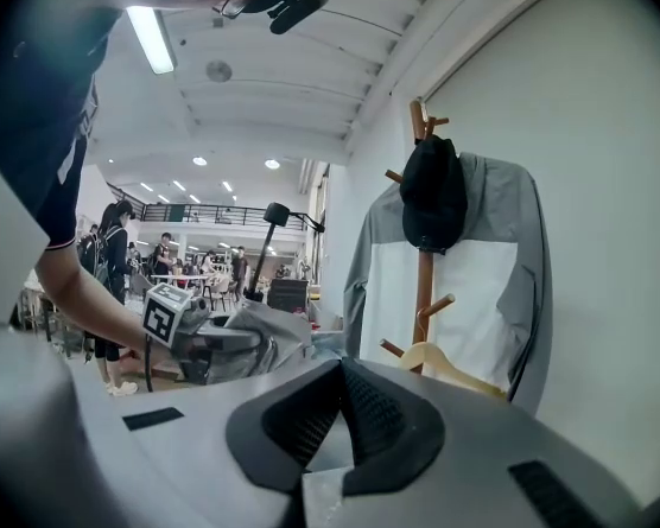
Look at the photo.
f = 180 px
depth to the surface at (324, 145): 201 centimeters
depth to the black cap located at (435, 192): 31 centimeters
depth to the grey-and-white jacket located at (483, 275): 29 centimeters
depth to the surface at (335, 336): 125 centimeters
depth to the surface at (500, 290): 25 centimeters
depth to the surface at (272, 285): 225 centimeters
